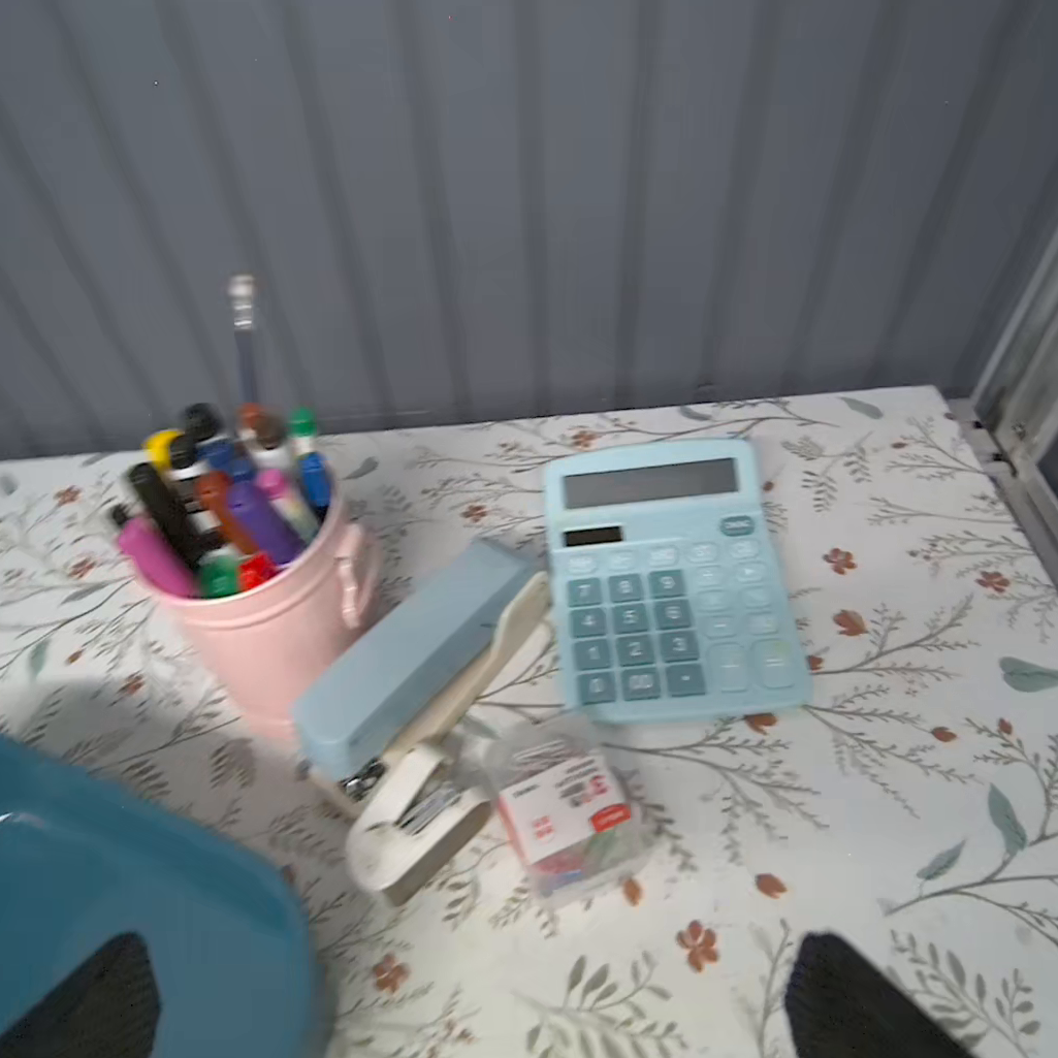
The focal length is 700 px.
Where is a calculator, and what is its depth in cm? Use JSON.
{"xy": [670, 603], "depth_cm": 35.7}
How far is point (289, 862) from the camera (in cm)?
32.4
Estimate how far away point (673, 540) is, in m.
0.376
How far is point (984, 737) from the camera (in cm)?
31.7
